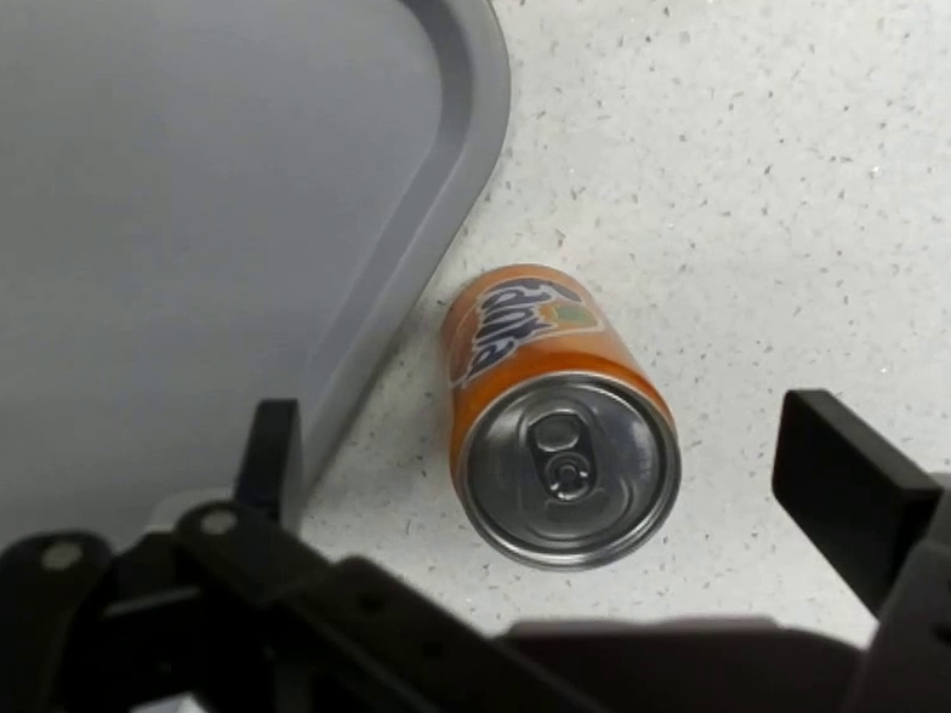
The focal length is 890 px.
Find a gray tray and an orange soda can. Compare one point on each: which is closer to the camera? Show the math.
Gray tray: at (44, 160), depth: about 29.9 cm
Orange soda can: at (567, 463), depth: about 21.3 cm
Compare the depths: 21.3 < 29.9
Closer: orange soda can
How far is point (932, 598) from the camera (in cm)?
8.8
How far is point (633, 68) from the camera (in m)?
0.283
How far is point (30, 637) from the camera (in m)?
0.091
